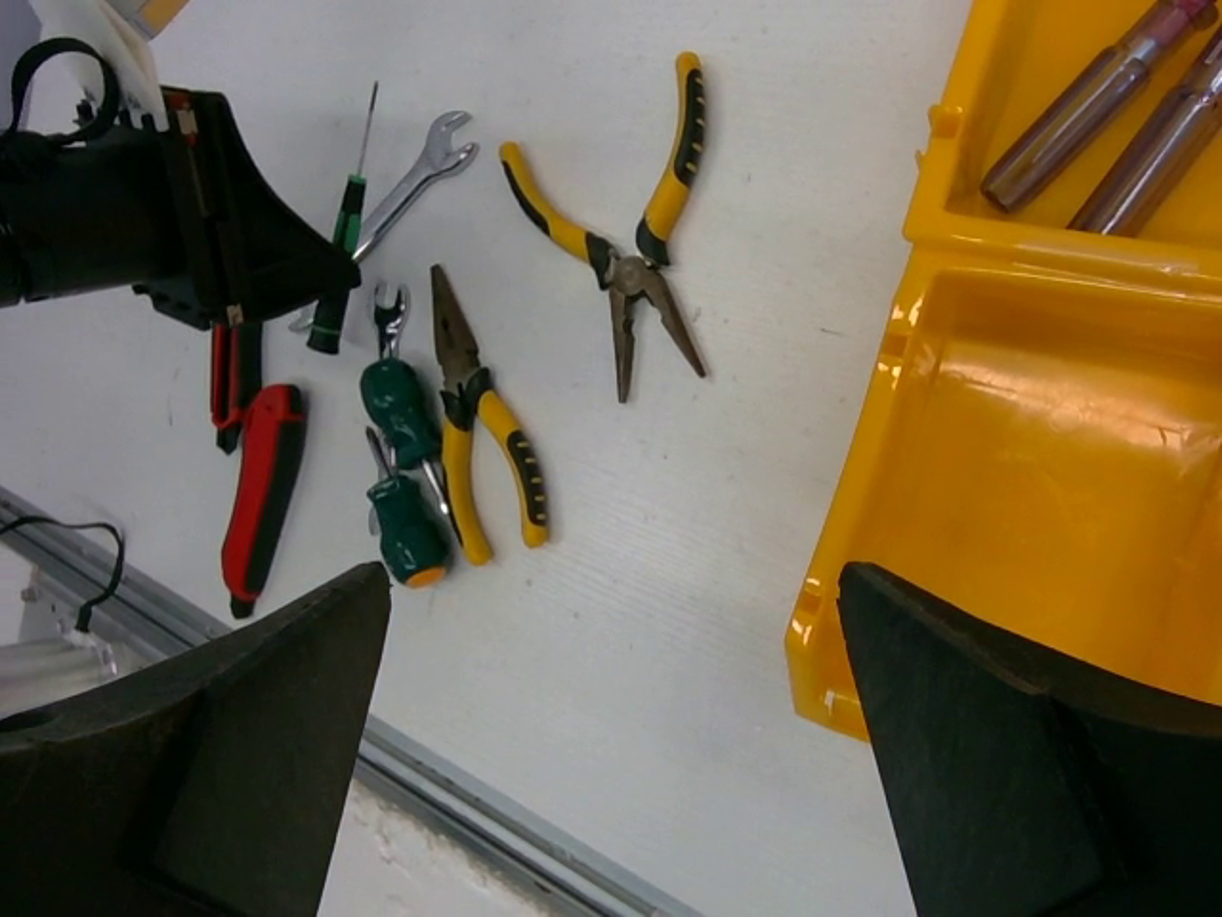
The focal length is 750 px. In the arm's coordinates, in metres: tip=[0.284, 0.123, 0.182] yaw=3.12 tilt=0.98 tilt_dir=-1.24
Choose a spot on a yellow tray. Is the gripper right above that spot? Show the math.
Yellow tray: pixel (1033, 476)
Going straight down, the gripper lands at: (824, 537)
Offset right in the image ≈ 0.080 m
Offset up in the image ≈ 0.023 m
Image right, in the arm's axes = (cos(yaw), sin(yaw)) = (cos(3.12), sin(3.12)) = (-1.000, 0.022)
Image up, in the arm's axes = (-sin(yaw), cos(yaw)) = (-0.022, -1.000)
Move = offset right × image right + offset up × image up = 0.080 × (-1.000, 0.022) + 0.023 × (-0.022, -1.000) = (-0.081, -0.021) m
Target = tip + move = (0.284, 0.123) + (-0.081, -0.021) = (0.203, 0.102) m
Length of the move = √((-0.081)² + (-0.021)²) = 0.084 m
Lined up (within 0.02 m)? 0.084 ≥ 0.02, so no
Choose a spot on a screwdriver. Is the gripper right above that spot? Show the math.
Screwdriver: pixel (333, 306)
Going straight down, the gripper lands at: (824, 537)
Offset right in the image ≈ -0.263 m
Offset up in the image ≈ 0.127 m
Image right, in the arm's axes = (cos(yaw), sin(yaw)) = (cos(3.12), sin(3.12)) = (-1.000, 0.022)
Image up, in the arm's axes = (-sin(yaw), cos(yaw)) = (-0.022, -1.000)
Move = offset right × image right + offset up × image up = -0.263 × (-1.000, 0.022) + 0.127 × (-0.022, -1.000) = (0.260, -0.133) m
Target = tip + move = (0.284, 0.123) + (0.260, -0.133) = (0.544, -0.010) m
Length of the move = √(0.260² + (-0.133)²) = 0.292 m
Lined up (within 0.02 m)? 0.292 ≥ 0.02, so no
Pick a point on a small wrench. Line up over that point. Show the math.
Small wrench: pixel (440, 161)
Going straight down, the gripper lands at: (824, 537)
Offset right in the image ≈ -0.202 m
Offset up in the image ≈ 0.206 m
Image right, in the arm's axes = (cos(yaw), sin(yaw)) = (cos(3.12), sin(3.12)) = (-1.000, 0.022)
Image up, in the arm's axes = (-sin(yaw), cos(yaw)) = (-0.022, -1.000)
Move = offset right × image right + offset up × image up = -0.202 × (-1.000, 0.022) + 0.206 × (-0.022, -1.000) = (0.197, -0.210) m
Target = tip + move = (0.284, 0.123) + (0.197, -0.210) = (0.481, -0.087) m
Length of the move = √(0.197² + (-0.210)²) = 0.288 m
Lined up to begin with (within 0.02 m)? 0.288 ≥ 0.02, so no
